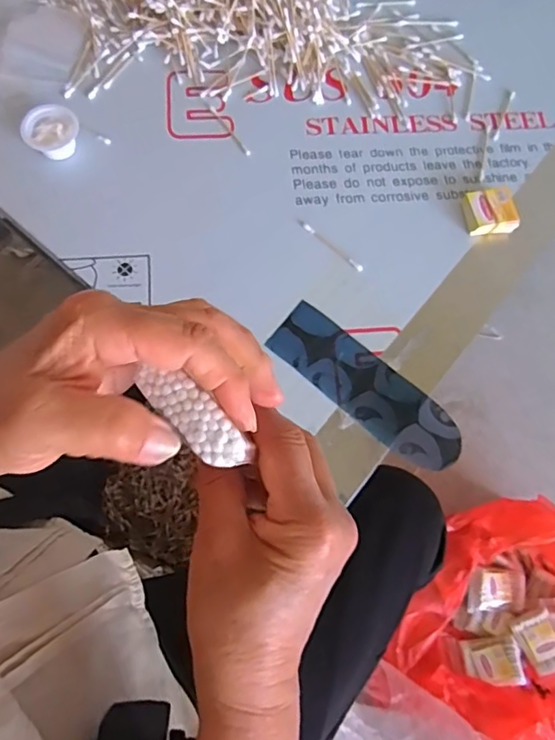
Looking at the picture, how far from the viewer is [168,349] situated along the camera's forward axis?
0.214 m

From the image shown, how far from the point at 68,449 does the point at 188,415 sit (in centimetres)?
4.8

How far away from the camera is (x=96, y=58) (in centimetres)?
57.7

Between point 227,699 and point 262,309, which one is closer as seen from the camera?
point 227,699

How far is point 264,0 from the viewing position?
0.561 meters

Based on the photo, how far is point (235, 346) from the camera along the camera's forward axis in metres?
0.243

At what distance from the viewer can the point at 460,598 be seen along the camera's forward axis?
31.75 inches

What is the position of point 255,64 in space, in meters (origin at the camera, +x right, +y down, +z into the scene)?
(-0.025, -0.342, 0.588)

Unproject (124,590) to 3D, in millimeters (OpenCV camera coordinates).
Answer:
(-97, 137, 354)

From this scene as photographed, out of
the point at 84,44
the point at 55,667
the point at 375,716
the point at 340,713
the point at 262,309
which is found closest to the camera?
the point at 55,667

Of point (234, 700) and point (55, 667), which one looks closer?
point (234, 700)

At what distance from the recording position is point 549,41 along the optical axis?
62.6 centimetres

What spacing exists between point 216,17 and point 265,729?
62.5 cm

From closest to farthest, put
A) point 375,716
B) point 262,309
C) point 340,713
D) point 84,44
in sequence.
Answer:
point 340,713 < point 262,309 < point 84,44 < point 375,716

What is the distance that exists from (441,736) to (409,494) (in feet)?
1.211

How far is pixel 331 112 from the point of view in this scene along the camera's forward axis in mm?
581

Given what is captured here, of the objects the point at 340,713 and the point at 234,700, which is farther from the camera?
the point at 340,713

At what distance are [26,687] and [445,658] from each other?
2.167ft

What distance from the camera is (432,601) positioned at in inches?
31.79

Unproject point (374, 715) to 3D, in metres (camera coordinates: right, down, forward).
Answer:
(0.122, 0.433, 0.732)

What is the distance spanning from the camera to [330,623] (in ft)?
1.492

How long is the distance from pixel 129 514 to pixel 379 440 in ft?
1.557

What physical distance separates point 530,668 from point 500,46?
807 millimetres
